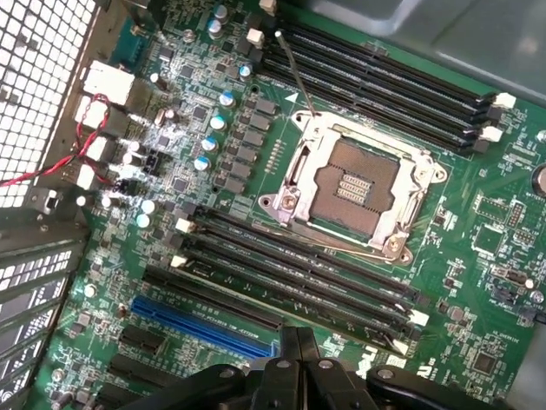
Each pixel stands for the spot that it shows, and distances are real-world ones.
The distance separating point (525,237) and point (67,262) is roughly 29 cm.
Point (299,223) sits 22 cm from the camera.
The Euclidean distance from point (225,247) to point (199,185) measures 4 cm.
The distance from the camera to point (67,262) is 20 cm.
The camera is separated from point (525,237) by 22 cm.
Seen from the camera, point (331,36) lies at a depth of 21 cm.
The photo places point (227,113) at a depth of 22 cm.
